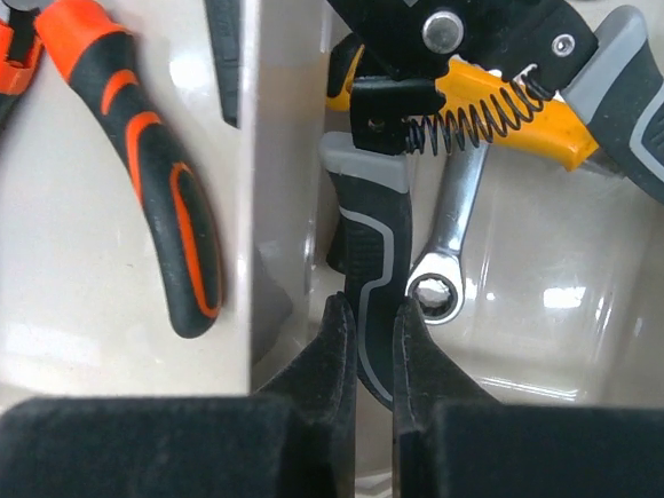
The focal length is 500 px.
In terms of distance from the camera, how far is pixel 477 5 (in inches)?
3.79

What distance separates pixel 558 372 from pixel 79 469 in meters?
0.269

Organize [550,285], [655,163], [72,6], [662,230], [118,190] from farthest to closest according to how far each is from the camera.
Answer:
[550,285] → [662,230] → [118,190] → [72,6] → [655,163]

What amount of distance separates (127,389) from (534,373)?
0.653 ft

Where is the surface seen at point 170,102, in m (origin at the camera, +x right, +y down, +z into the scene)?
(-0.046, -0.042, 0.147)

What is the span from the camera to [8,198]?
0.174m

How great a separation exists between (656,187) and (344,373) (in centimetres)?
8.8

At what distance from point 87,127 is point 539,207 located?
0.196m

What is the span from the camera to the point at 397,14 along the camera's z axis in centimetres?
9.9

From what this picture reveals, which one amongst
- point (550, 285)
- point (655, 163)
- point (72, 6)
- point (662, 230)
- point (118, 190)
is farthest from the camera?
point (550, 285)

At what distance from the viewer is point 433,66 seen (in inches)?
4.09

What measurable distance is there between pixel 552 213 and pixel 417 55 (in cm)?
16.5

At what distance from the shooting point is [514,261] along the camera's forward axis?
0.818ft

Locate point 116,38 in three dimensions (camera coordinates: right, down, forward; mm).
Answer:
(-57, -57, 139)

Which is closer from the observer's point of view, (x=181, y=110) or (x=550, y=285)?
(x=181, y=110)

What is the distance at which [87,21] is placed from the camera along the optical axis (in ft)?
0.451

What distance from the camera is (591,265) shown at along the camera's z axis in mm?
239

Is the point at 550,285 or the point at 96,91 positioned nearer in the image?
the point at 96,91

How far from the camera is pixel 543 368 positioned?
259 millimetres

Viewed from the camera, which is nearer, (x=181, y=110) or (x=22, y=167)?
(x=181, y=110)

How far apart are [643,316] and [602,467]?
0.758 feet

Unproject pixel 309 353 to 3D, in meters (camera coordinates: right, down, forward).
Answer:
(-0.004, 0.021, 0.100)

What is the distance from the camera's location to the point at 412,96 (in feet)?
0.350
